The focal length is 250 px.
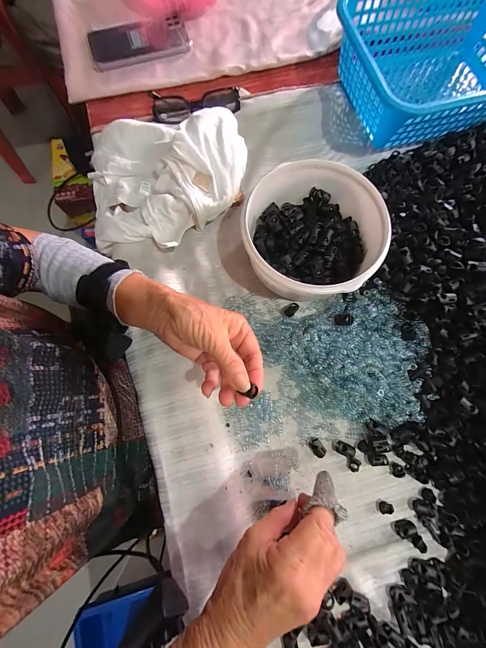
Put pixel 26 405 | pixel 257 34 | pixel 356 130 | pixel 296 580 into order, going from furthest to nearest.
pixel 257 34, pixel 356 130, pixel 26 405, pixel 296 580

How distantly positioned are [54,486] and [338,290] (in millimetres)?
322

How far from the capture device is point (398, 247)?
0.298 meters

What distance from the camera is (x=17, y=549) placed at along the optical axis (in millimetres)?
187

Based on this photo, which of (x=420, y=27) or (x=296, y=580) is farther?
(x=420, y=27)

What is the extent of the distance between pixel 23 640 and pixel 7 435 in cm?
45.5

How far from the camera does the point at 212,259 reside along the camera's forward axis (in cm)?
34.9

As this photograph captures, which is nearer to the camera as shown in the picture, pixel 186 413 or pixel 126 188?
pixel 186 413

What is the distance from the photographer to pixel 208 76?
0.423 metres

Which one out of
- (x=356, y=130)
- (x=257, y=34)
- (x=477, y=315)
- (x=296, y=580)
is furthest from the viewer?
(x=257, y=34)

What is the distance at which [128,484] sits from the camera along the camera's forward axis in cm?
32.5

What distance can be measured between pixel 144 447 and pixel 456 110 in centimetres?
60.4

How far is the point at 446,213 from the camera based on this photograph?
11.90 inches

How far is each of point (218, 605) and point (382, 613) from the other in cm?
19.4

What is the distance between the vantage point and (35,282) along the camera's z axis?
27.1 cm

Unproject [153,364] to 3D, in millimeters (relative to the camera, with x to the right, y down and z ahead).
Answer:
(-111, 50, 312)

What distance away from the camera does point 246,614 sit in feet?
0.590

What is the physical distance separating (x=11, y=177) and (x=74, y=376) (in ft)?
4.657

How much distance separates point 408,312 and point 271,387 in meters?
0.181

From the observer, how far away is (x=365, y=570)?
26.4 cm

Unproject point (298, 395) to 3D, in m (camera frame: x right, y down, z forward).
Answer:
(0.067, 0.087, 0.306)

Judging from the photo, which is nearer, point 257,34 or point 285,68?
point 285,68

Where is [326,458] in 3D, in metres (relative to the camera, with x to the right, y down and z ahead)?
(0.098, 0.157, 0.295)
